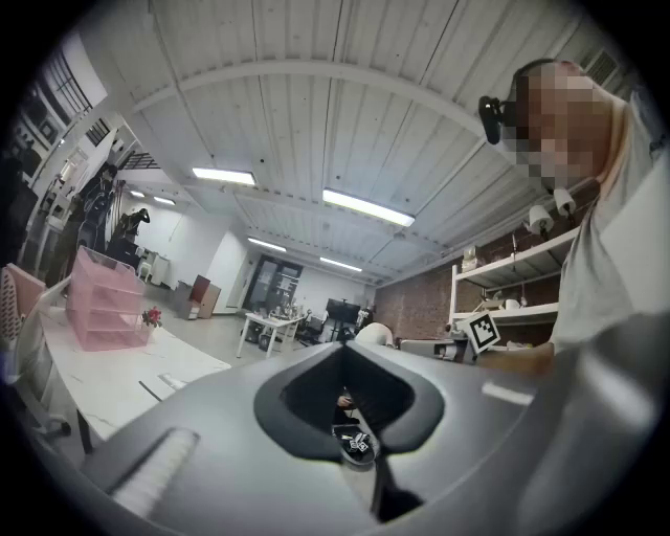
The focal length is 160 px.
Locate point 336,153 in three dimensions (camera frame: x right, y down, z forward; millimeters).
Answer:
(-18, -1360, 1649)

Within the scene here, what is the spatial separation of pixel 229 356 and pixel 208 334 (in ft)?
3.01

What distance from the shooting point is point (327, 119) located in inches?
50.13

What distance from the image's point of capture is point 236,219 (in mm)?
3899

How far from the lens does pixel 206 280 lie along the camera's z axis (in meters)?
3.17

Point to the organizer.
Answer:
(103, 304)

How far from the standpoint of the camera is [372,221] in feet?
8.87

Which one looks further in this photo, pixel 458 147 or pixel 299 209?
pixel 299 209

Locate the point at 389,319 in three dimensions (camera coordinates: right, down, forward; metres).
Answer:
(1.437, 1.468, 4.140)

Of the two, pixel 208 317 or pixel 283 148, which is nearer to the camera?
pixel 283 148

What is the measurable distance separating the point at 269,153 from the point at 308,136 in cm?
67.9

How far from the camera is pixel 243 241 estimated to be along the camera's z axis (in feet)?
15.00

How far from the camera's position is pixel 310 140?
1.55 m

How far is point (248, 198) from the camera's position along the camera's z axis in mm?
2615

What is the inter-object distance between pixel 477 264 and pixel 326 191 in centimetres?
185.3

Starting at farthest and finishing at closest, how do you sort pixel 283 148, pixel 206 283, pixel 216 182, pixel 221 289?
pixel 221 289 → pixel 206 283 → pixel 216 182 → pixel 283 148

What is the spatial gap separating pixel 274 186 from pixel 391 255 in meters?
3.04

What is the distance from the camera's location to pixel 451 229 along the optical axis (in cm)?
226.5
